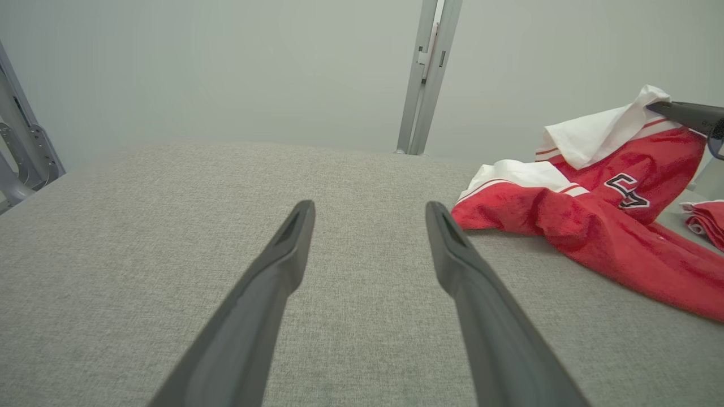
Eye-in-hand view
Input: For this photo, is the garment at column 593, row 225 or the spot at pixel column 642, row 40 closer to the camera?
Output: the garment at column 593, row 225
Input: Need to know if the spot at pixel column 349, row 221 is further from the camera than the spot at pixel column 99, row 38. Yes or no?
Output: no
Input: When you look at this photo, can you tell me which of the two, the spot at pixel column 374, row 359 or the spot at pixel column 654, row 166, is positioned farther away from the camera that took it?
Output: the spot at pixel column 654, row 166
